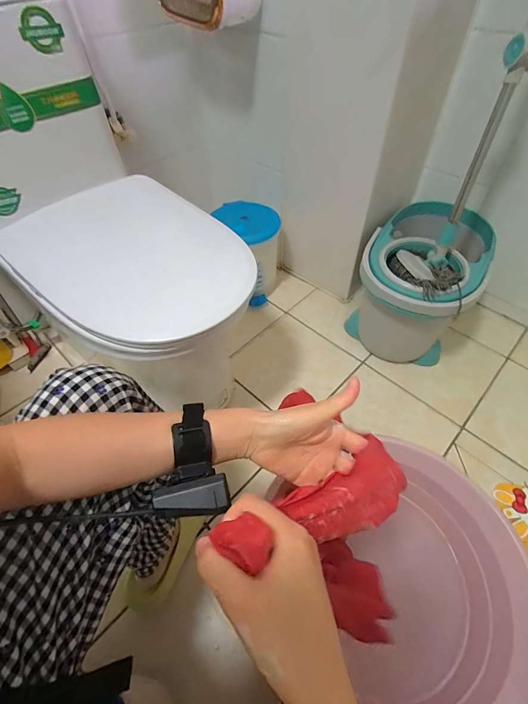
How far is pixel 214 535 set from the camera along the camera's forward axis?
21.8 centimetres

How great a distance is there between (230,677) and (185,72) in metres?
1.49

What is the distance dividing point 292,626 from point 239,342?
3.018 ft

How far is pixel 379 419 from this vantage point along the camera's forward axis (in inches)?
35.55

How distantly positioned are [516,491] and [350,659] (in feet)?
1.76

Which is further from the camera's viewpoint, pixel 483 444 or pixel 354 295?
pixel 354 295

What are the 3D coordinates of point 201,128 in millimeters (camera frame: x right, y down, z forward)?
(-237, -842, 1267)

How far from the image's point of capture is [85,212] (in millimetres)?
714

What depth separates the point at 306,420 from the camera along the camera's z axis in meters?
0.32

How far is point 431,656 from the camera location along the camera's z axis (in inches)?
22.65

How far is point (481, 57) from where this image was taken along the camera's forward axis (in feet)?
2.84

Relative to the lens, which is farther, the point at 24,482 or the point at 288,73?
the point at 288,73

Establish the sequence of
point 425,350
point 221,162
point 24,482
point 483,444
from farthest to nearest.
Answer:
point 221,162
point 425,350
point 483,444
point 24,482

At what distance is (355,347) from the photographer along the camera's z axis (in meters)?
1.04

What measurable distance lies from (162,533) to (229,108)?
4.248ft

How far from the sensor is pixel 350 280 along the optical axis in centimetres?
117.7

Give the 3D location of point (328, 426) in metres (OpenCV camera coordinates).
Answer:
(0.065, 0.074, 0.337)

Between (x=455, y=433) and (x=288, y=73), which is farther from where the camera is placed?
(x=288, y=73)

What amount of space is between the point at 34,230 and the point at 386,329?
930mm

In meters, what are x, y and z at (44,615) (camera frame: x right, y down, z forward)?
(-0.204, 0.246, 0.314)

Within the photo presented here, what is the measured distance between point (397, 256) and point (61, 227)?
799 millimetres

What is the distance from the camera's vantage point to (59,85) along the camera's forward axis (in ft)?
2.24

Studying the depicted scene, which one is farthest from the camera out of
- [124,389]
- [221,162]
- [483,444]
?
[221,162]
